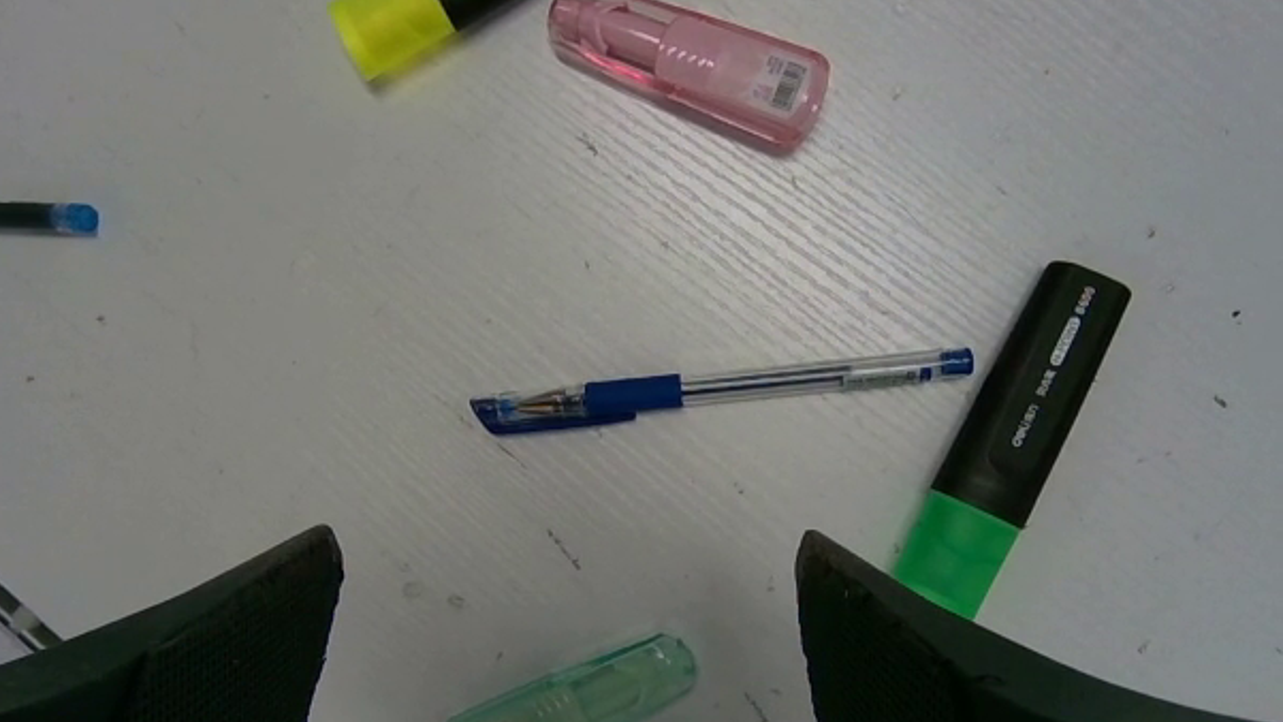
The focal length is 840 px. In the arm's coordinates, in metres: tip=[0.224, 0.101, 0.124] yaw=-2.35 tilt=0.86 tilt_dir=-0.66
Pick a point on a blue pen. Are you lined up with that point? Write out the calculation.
Blue pen: at (592, 404)
Spot straight below the gripper: (633, 496)
Error right in the picture ≈ -0.011 m
Error up in the picture ≈ 0.028 m
Picture right, in the arm's axes = (cos(yaw), sin(yaw)) = (cos(-2.35), sin(-2.35)) = (-0.703, -0.711)
Picture up, in the arm's axes = (-sin(yaw), cos(yaw)) = (0.711, -0.703)
Move = error right * picture right + error up * picture up = -0.011 * (-0.703, -0.711) + 0.028 * (0.711, -0.703) = (0.028, -0.012) m
New position = tip + move = (0.224, 0.101) + (0.028, -0.012) = (0.252, 0.089) m
Length of the move = sqrt(0.028^2 + (-0.012)^2) = 0.030 m
Lined up (within 0.02 m)? 0.030 >= 0.02, so no
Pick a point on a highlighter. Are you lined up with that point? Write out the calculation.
Highlighter: at (995, 468)
Spot straight below the gripper: (633, 496)
Error right in the picture ≈ 0.103 m
Error up in the picture ≈ 0.011 m
Picture right, in the arm's axes = (cos(yaw), sin(yaw)) = (cos(-2.35), sin(-2.35)) = (-0.703, -0.711)
Picture up, in the arm's axes = (-sin(yaw), cos(yaw)) = (0.711, -0.703)
Move = error right * picture right + error up * picture up = 0.103 * (-0.703, -0.711) + 0.011 * (0.711, -0.703) = (-0.065, -0.081) m
New position = tip + move = (0.224, 0.101) + (-0.065, -0.081) = (0.159, 0.020) m
Length of the move = sqrt((-0.065)^2 + (-0.081)^2) = 0.104 m
Lined up (within 0.02 m)? 0.104 >= 0.02, so no
